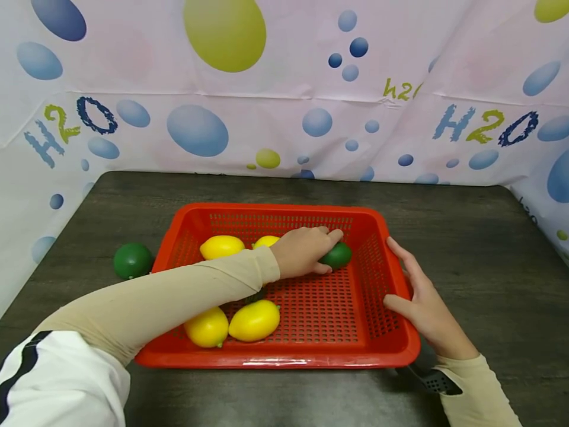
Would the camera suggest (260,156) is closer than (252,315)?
No

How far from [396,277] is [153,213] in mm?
491

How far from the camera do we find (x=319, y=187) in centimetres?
67.7

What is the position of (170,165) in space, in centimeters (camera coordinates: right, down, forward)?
(-26.3, -12.3, 65.5)

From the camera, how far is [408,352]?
332 mm

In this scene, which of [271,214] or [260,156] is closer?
[271,214]

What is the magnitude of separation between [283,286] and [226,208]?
7.13 inches

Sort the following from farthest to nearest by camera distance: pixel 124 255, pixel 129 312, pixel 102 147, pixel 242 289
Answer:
pixel 102 147 → pixel 124 255 → pixel 242 289 → pixel 129 312

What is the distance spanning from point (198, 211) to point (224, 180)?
0.691 feet

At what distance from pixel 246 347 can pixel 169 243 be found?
0.200 metres

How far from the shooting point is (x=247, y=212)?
1.642 feet

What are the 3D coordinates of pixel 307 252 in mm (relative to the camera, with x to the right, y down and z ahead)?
(33, 62, 401)

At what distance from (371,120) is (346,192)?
0.197 m

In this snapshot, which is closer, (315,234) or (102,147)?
(315,234)

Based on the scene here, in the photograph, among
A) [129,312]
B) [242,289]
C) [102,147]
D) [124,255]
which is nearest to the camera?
[129,312]

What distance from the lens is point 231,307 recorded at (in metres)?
0.466

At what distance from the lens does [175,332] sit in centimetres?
40.3

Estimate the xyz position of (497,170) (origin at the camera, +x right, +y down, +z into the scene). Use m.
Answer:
(0.503, -0.113, 0.640)

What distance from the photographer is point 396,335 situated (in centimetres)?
36.1

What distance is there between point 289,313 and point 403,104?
1.477 ft

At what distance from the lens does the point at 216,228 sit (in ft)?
1.675

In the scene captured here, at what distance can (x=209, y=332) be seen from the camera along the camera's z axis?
396mm

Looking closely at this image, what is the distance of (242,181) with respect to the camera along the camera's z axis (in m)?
0.668
